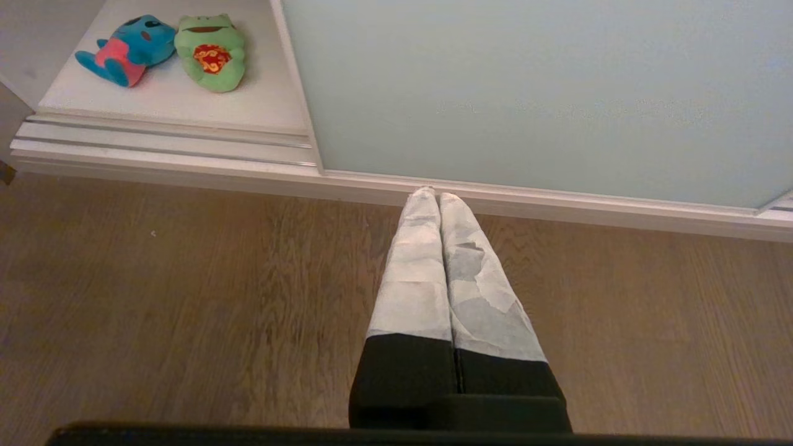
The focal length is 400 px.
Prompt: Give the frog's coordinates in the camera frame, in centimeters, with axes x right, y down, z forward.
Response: (-36.0, -35.1, 76.0)

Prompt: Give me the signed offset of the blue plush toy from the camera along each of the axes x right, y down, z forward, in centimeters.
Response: (-49.5, -34.1, 75.4)

